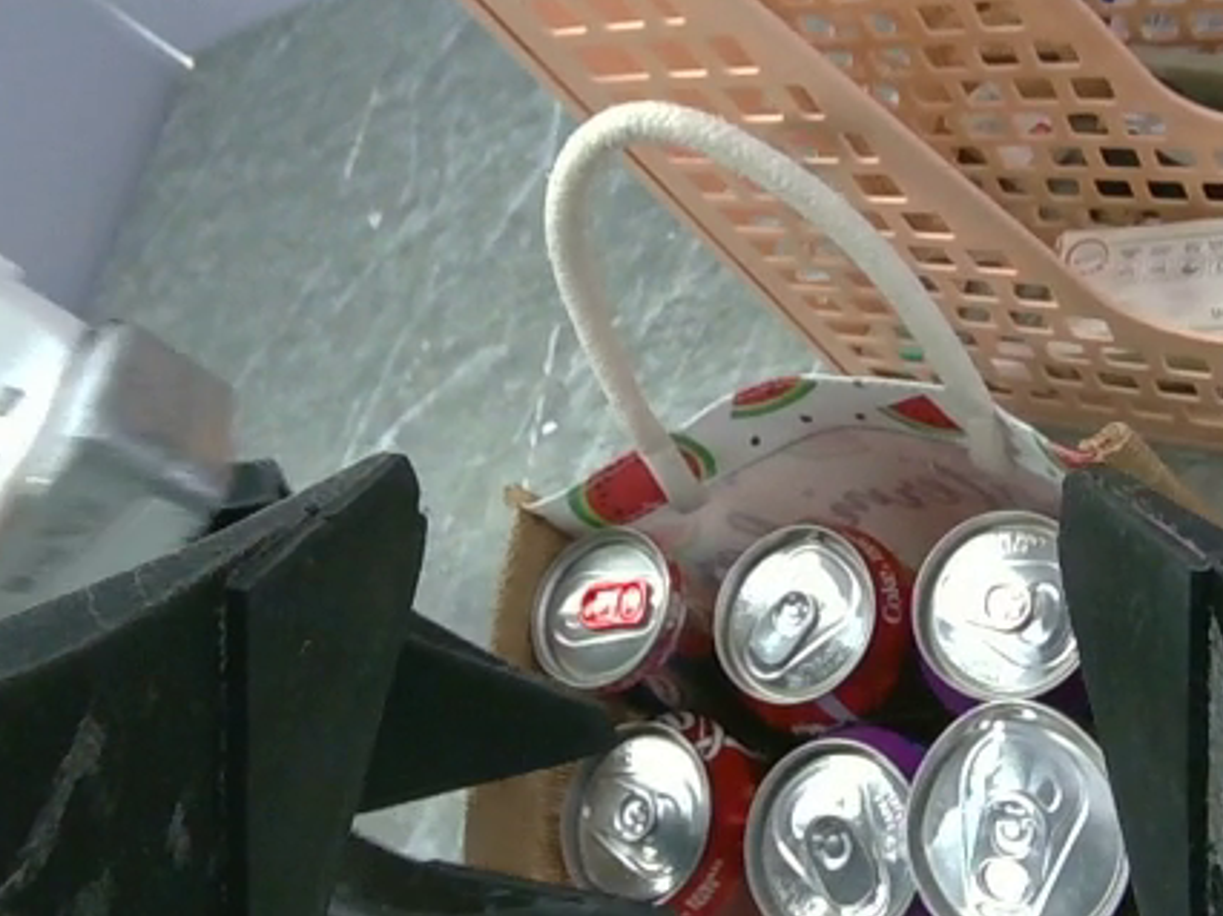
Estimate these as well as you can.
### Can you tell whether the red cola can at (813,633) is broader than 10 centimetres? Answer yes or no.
No.

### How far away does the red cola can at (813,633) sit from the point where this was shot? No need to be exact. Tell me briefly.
Depth: 33 centimetres.

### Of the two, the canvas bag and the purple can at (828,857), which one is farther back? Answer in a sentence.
It's the canvas bag.

